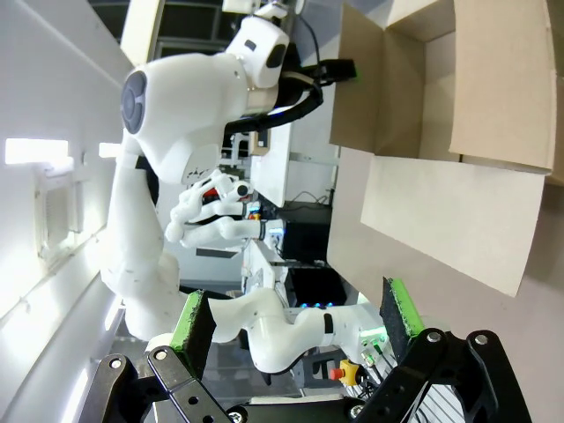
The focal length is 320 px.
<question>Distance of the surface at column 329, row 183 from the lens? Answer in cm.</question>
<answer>approximately 302.8 cm</answer>
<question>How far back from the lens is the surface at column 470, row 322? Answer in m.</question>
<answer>approximately 0.421 m</answer>
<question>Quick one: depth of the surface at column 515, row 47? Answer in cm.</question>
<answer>approximately 23.1 cm</answer>
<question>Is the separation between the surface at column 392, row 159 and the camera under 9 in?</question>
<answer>no</answer>
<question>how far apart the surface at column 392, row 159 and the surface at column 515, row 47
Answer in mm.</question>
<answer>approximately 274 mm</answer>
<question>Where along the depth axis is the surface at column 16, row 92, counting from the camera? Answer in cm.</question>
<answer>approximately 163.7 cm</answer>
